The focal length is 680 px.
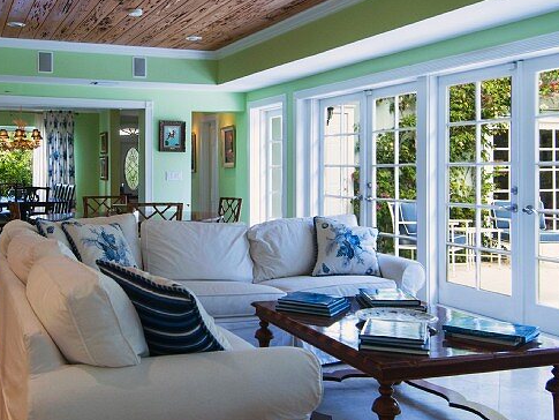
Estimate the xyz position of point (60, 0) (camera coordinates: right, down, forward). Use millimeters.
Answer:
(-1792, -1712, 5330)

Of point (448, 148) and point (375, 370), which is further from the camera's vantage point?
point (448, 148)

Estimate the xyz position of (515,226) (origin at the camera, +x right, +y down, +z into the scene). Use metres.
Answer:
(1.69, 0.11, 5.22)

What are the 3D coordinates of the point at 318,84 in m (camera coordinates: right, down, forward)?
(0.38, -1.30, 7.12)

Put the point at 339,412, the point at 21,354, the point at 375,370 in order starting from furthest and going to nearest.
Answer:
1. the point at 339,412
2. the point at 375,370
3. the point at 21,354

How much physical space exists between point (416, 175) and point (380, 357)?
3.62 meters

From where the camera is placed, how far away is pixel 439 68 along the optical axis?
220 inches

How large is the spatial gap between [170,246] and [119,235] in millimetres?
373

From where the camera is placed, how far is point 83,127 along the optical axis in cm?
1260

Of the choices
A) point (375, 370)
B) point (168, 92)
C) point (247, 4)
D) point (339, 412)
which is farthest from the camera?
point (168, 92)

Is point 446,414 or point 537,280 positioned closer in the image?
point 446,414

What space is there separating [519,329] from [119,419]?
5.82ft

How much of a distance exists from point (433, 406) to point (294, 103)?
15.5ft

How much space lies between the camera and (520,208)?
516cm

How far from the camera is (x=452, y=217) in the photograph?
5.80m

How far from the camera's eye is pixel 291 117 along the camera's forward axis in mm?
7719

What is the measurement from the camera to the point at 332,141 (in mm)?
7293

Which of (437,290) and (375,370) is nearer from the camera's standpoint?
(375,370)

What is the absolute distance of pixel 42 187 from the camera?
1134 cm

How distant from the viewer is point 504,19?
4.82m

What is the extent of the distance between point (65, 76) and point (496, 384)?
5.35 m

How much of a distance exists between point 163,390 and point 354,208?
5066mm

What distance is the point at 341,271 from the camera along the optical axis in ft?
15.1
